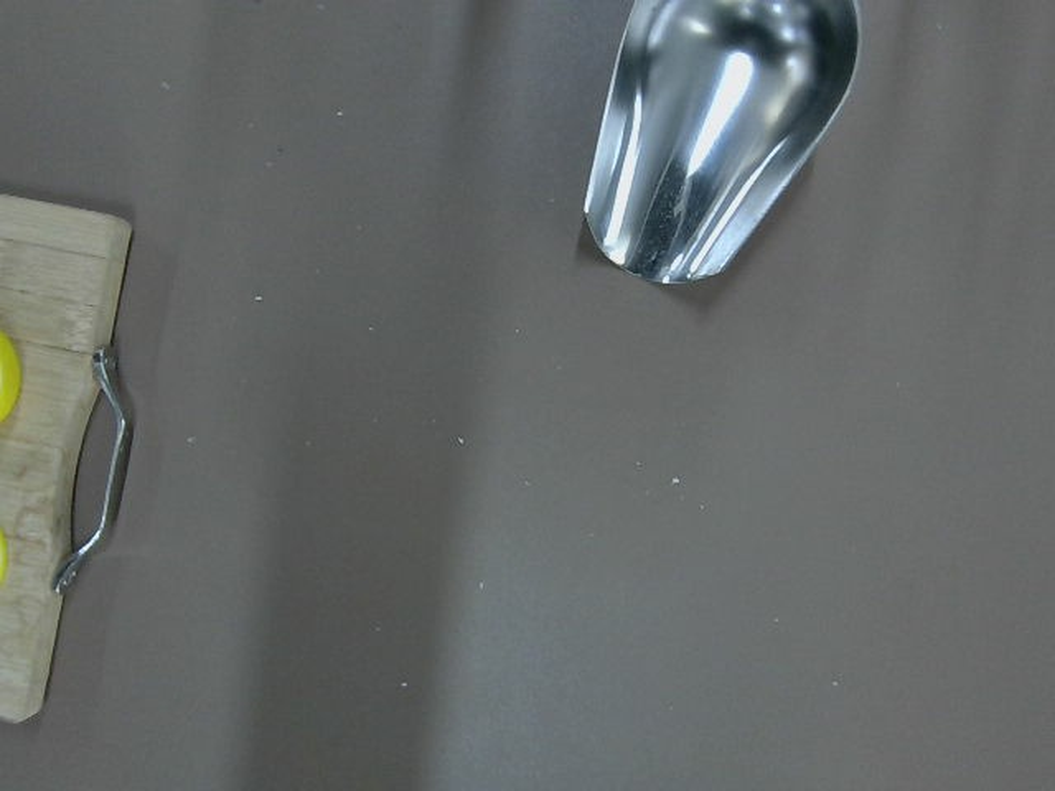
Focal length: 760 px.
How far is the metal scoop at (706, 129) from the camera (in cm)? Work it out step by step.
Real span ~ 8.9 cm
Edge pixels: (607, 107), (810, 153)
Apparent span = sqrt((810 - 607)**2 + (153 - 107)**2) = 208 px
Distance = focal length * real span / apparent span = 760 * 8.9 / 208 = 32.5 cm
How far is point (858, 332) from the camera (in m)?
0.356
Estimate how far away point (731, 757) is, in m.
0.358
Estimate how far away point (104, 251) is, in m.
0.349
